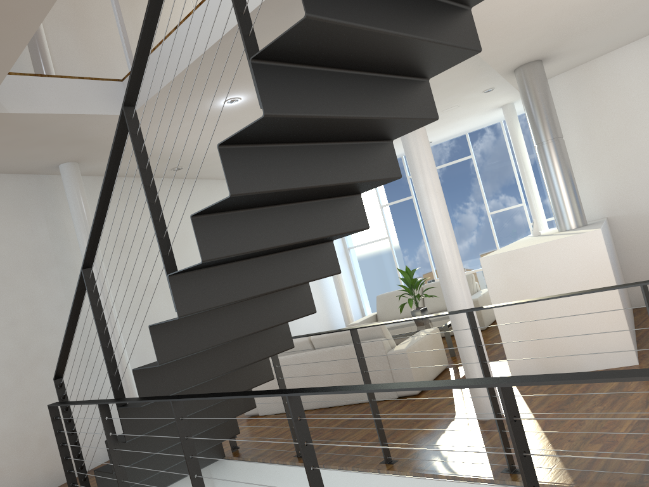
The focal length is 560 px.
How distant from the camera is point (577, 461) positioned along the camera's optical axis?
231 centimetres

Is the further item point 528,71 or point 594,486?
point 528,71

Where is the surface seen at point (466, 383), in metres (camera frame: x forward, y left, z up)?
(1.22, -0.31, -0.27)

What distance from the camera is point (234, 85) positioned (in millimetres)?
3816

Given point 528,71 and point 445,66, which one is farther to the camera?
point 528,71

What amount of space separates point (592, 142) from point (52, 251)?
15.5 feet

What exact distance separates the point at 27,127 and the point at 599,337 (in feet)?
12.5

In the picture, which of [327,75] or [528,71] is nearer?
[327,75]

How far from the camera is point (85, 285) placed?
262 centimetres

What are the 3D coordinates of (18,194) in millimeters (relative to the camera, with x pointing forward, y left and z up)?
(4429, 2416, 498)

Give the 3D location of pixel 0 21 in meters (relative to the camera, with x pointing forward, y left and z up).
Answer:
(2.39, 1.38, 1.00)

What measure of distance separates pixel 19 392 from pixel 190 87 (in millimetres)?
2507

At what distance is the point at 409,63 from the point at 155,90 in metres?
2.15

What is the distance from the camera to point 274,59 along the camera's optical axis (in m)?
1.64

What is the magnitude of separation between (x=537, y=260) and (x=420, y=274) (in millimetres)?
5037

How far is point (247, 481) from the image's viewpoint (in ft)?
11.9

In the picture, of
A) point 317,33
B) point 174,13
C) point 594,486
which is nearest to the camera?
point 317,33

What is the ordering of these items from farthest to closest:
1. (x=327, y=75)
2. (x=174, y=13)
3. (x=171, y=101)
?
(x=171, y=101), (x=174, y=13), (x=327, y=75)

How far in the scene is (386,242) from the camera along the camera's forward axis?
880cm

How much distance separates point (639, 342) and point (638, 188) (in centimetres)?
160

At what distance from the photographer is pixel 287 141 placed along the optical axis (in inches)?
76.5

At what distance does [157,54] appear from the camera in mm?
3517

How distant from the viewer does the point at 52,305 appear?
4.46 m
